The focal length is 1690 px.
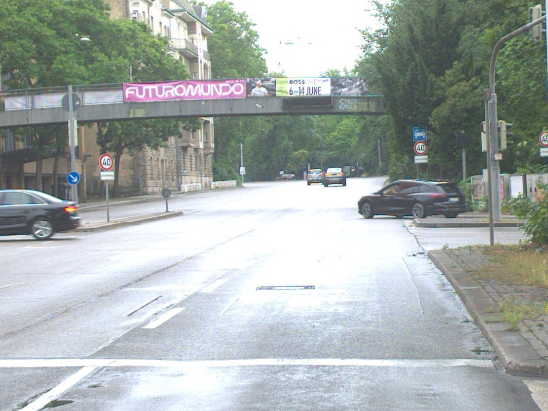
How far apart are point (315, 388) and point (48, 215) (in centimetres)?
3473

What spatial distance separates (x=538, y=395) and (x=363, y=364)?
234 cm

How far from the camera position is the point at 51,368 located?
13.7m

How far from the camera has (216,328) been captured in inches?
683

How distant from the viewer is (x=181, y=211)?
7092 cm

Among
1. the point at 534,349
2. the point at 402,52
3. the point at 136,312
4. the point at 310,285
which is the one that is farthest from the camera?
the point at 402,52

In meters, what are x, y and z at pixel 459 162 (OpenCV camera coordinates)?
(7.85, -1.81, 71.41)

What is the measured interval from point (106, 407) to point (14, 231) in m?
35.7

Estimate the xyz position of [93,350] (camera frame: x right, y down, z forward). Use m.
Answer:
(-1.60, 1.28, 15.04)

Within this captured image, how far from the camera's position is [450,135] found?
70450mm

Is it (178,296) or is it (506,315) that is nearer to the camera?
(506,315)

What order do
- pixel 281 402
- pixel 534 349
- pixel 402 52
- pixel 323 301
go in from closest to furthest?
pixel 281 402 < pixel 534 349 < pixel 323 301 < pixel 402 52

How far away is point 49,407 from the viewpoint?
11.4m

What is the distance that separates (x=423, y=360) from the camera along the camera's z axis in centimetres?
1418

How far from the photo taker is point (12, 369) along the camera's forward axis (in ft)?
45.0

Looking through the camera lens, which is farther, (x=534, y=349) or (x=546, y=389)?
(x=534, y=349)

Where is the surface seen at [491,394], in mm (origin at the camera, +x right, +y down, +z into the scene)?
(1537, 1323, 11903)

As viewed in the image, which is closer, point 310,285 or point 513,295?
point 513,295

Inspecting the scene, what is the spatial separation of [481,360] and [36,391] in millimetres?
3907

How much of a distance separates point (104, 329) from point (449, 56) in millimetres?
56538

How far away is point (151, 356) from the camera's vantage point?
1465 centimetres

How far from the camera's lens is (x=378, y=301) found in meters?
20.8

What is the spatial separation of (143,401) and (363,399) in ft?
4.97
